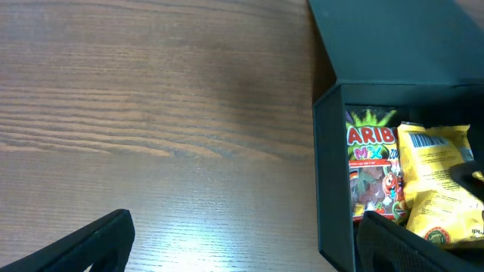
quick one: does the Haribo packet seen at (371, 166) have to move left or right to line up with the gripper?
Left.
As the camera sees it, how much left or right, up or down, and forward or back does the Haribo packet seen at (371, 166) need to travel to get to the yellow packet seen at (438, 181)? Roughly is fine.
62 mm to the right; 14 mm down; 21 mm back.
